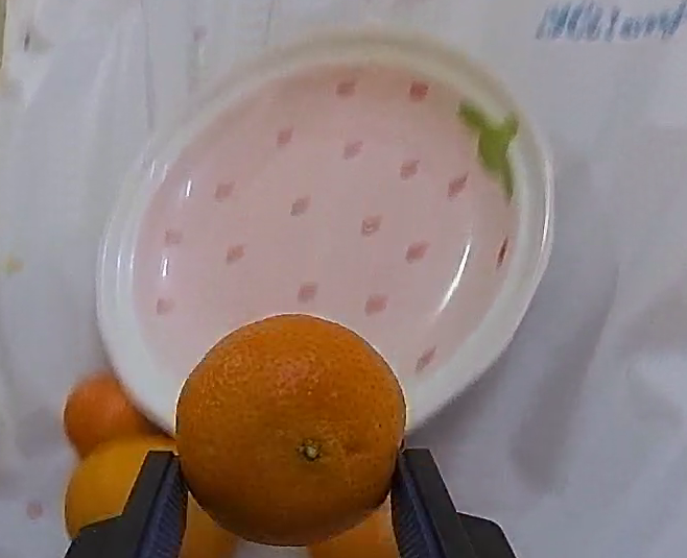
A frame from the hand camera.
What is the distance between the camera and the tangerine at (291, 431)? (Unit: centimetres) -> 10.4 cm.
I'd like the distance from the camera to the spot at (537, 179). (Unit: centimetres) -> 22.8 cm.
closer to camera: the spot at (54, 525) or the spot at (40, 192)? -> The spot at (54, 525).
